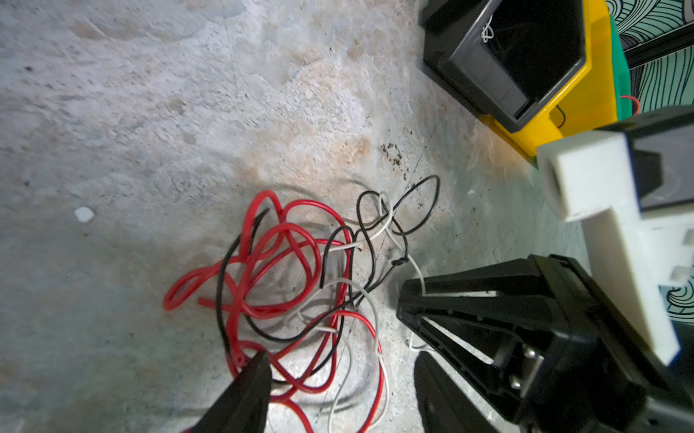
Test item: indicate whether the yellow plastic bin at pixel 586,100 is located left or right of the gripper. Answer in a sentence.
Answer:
With the gripper as reference, the yellow plastic bin at pixel 586,100 sits to the right.
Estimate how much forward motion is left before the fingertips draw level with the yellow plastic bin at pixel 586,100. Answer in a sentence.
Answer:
Looking down the gripper's axis, the fingertips are behind the yellow plastic bin at pixel 586,100 by 25.1 centimetres.
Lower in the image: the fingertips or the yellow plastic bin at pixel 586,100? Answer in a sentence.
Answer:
In the image, the fingertips appear lower than the yellow plastic bin at pixel 586,100.
